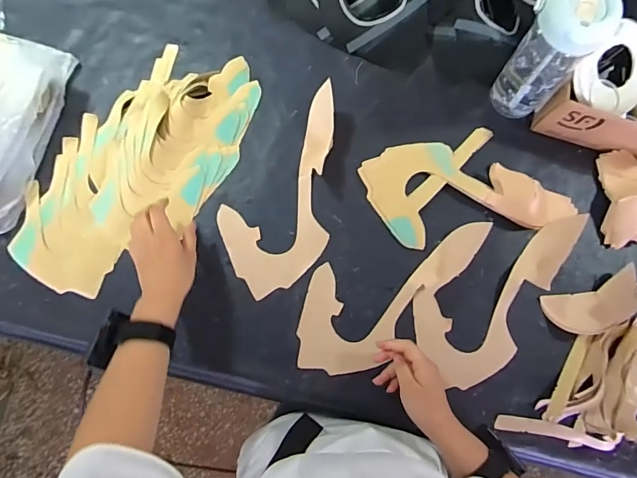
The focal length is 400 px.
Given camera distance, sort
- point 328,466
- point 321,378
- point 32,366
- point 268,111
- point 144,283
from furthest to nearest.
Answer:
point 32,366 > point 268,111 > point 321,378 > point 144,283 > point 328,466

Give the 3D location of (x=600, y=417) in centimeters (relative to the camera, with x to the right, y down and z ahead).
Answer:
(39.8, 25.2, 53.3)

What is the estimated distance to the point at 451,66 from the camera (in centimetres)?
65.2

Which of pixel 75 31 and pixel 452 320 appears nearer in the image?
pixel 452 320

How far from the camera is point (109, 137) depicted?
643 mm

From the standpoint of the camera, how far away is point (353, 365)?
57.3cm

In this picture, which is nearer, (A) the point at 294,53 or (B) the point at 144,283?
(B) the point at 144,283

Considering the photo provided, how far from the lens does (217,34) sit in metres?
0.681

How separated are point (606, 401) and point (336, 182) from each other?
0.505m

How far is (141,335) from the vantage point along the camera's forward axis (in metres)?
0.471

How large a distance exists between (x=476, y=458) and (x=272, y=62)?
2.085 ft

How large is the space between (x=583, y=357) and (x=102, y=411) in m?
0.614

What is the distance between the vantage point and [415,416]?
478 mm

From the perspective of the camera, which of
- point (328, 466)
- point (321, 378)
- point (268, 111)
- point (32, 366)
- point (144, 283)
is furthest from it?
point (32, 366)

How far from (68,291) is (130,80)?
0.334 m

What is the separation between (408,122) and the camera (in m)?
0.639

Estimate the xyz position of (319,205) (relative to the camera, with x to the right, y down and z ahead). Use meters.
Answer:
(0.004, -0.052, 0.620)

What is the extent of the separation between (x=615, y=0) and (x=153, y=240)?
0.619m

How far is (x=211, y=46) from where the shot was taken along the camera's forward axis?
676 mm

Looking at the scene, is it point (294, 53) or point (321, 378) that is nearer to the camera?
point (321, 378)

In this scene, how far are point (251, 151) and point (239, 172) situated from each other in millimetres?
39

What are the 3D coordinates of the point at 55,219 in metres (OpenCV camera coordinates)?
(-0.380, -0.029, 0.621)

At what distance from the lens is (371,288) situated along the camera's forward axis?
0.591 m
